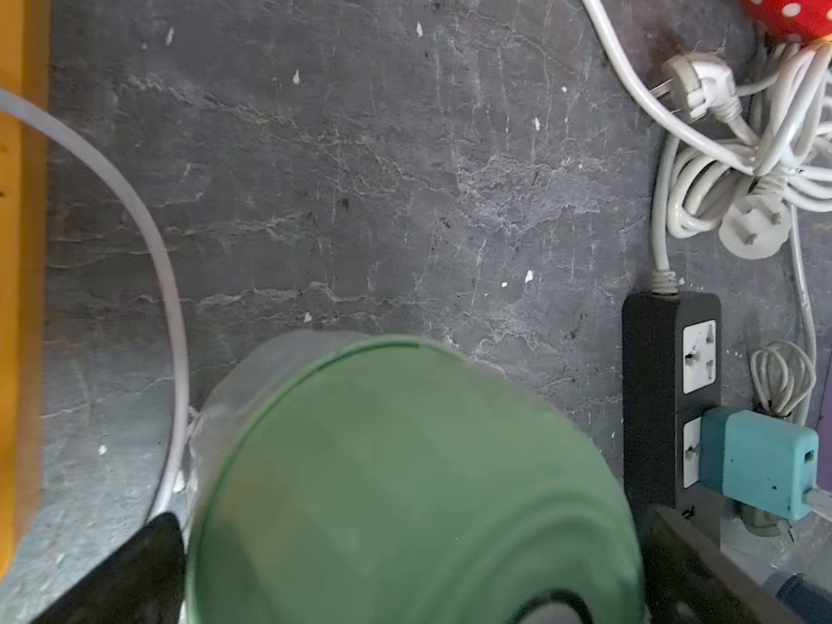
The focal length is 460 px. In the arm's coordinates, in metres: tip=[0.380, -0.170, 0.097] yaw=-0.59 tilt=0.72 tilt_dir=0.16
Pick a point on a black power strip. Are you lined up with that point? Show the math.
Black power strip: pixel (670, 348)
Where the gripper would land if lowered straight down: (413, 544)
Gap right in the image ~ 0.195 m
Gap up in the image ~ 0.018 m
Image right, in the arm's axes = (cos(yaw), sin(yaw)) = (cos(-0.59), sin(-0.59)) = (0.831, -0.556)
Image up, in the arm's axes = (-sin(yaw), cos(yaw)) = (0.556, 0.831)
Move = gap right * image right + gap up * image up = 0.195 * (0.831, -0.556) + 0.018 * (0.556, 0.831) = (0.172, -0.093) m
Goal = tip + move = (0.380, -0.170) + (0.172, -0.093) = (0.552, -0.263) m
Distance to move = sqrt(0.172**2 + (-0.093)**2) = 0.196 m
Lined up (within 0.02 m)? 0.196 >= 0.02, so no
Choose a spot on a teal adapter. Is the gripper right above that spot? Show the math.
Teal adapter: pixel (759, 461)
Where the gripper would land if lowered straight down: (413, 544)
Gap right in the image ~ 0.220 m
Gap up in the image ~ -0.034 m, ignoring height (the point only appears above the landing spot because of the viewpoint)
Image right, in the arm's axes = (cos(yaw), sin(yaw)) = (cos(-0.59), sin(-0.59)) = (0.831, -0.556)
Image up, in the arm's axes = (-sin(yaw), cos(yaw)) = (0.556, 0.831)
Move = gap right * image right + gap up * image up = 0.220 * (0.831, -0.556) + (-0.034) * (0.556, 0.831) = (0.164, -0.151) m
Goal = tip + move = (0.380, -0.170) + (0.164, -0.151) = (0.544, -0.321) m
Distance to move = sqrt(0.164**2 + (-0.151)**2) = 0.223 m
Lined up (within 0.02 m)? 0.223 >= 0.02, so no
